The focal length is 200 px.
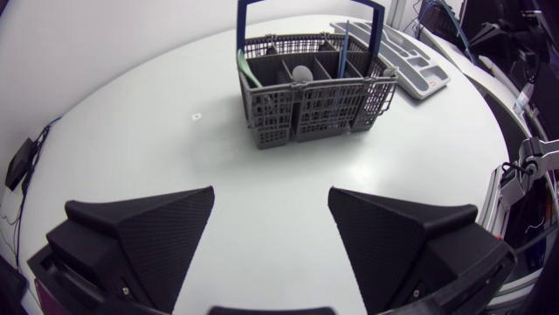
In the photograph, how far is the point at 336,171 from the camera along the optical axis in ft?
0.921

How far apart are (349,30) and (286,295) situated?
70.4 cm

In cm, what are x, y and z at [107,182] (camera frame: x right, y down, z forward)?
(-30.0, 7.3, 26.8)

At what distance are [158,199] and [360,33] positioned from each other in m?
0.667

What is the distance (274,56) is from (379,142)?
0.227m

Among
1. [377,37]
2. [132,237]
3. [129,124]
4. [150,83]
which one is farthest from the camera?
[150,83]

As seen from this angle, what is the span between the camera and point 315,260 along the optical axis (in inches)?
8.18

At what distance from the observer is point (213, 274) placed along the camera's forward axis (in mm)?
197

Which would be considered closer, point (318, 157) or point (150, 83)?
point (318, 157)

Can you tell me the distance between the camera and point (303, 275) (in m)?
0.197

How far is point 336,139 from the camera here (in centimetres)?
31.7

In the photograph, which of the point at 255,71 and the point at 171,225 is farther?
the point at 255,71

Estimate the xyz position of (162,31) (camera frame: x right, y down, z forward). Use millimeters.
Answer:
(-350, -361, 496)

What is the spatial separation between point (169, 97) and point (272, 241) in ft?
1.191

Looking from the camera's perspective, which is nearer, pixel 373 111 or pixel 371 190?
pixel 371 190

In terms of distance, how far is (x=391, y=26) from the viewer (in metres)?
0.735

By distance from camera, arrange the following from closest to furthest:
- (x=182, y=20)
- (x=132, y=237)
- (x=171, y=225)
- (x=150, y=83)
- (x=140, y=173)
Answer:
(x=132, y=237)
(x=171, y=225)
(x=140, y=173)
(x=150, y=83)
(x=182, y=20)

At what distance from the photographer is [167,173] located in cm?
28.2

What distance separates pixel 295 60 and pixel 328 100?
78 millimetres

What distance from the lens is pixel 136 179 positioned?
0.274 m

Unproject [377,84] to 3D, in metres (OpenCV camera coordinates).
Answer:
(0.147, -0.081, 0.237)

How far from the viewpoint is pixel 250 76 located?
246 mm

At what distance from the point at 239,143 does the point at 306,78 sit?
6.03 inches
